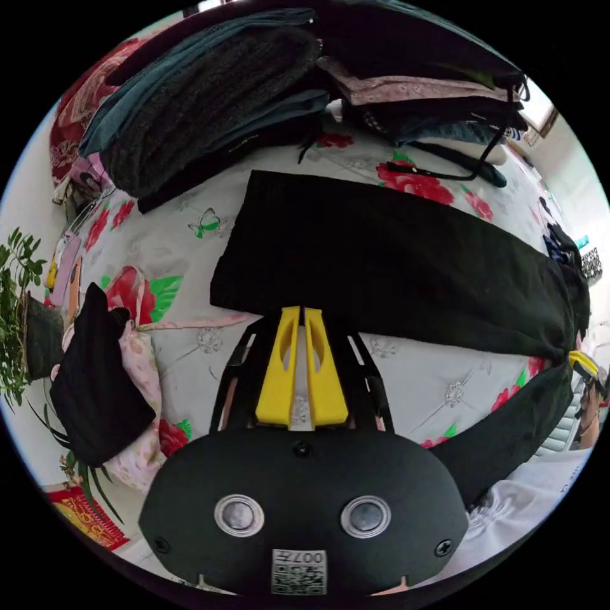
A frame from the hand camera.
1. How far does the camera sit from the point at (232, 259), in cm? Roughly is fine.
~24cm.
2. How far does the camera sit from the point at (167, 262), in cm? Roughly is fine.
~25cm.
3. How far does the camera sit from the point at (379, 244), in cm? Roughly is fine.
~25cm.
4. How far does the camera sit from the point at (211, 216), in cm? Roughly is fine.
~27cm.
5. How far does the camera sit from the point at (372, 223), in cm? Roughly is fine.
~25cm.
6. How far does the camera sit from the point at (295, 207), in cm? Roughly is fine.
~26cm.
